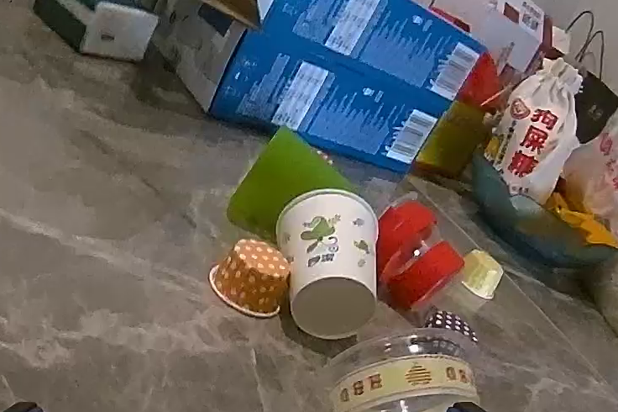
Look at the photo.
Query: To drag the orange dotted cup near column 250, row 277 across to the green cup near column 287, row 167, does it go up or down in the image?
Result: up
Query: Is the orange dotted cup near column 250, row 277 wider than 9 centimeters in width? (Y/N)
Result: N
